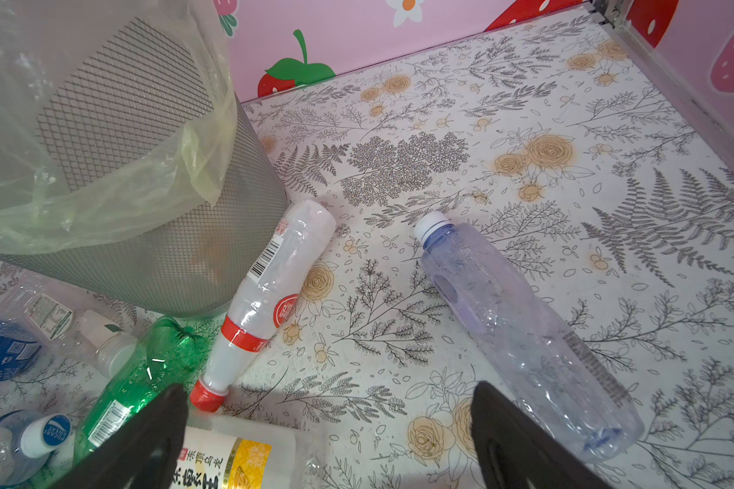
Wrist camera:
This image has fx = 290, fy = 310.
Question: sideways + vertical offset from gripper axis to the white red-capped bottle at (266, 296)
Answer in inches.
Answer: left: 2.2 in, then down: 3.2 in

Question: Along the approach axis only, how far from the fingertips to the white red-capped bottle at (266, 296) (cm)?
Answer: approx. 15.6 cm

